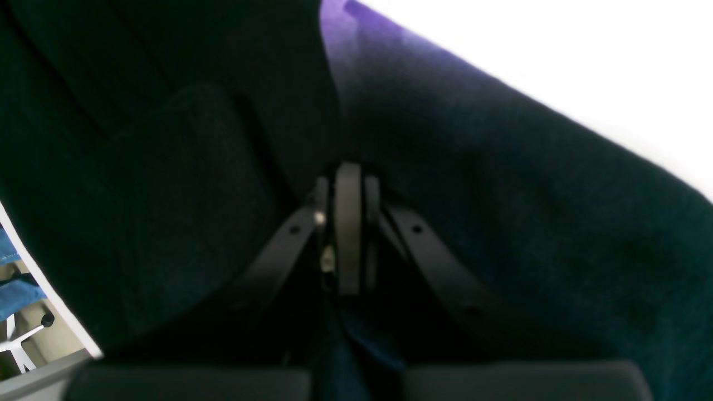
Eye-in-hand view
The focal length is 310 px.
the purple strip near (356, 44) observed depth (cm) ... 11.3
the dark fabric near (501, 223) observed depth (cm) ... 11.2
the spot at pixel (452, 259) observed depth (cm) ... 7.1
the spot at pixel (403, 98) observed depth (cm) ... 11.3
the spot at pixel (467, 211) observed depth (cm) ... 11.5
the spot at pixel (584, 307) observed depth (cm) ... 10.8
